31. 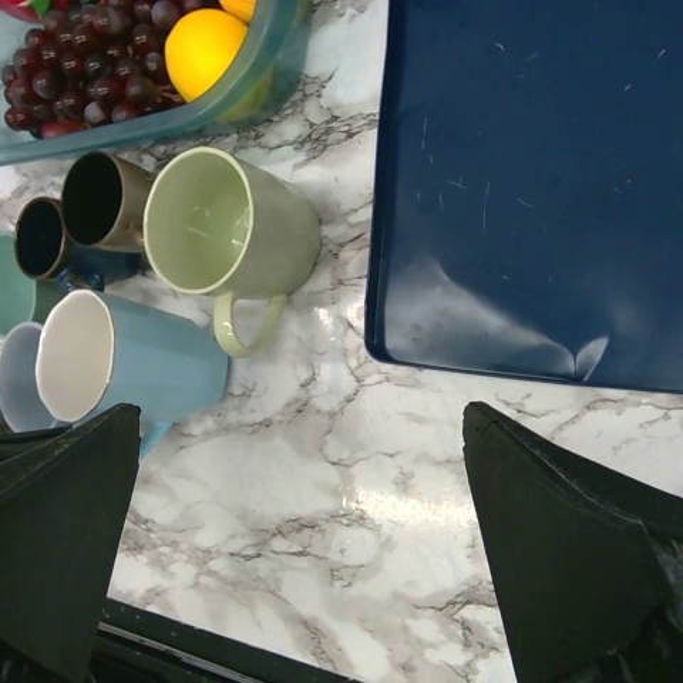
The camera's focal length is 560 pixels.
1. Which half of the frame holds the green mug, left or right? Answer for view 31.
left
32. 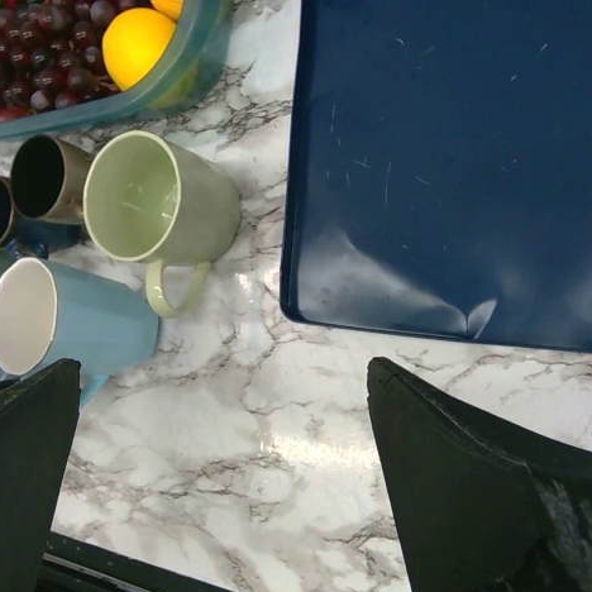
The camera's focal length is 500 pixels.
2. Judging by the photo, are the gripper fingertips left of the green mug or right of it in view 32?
right
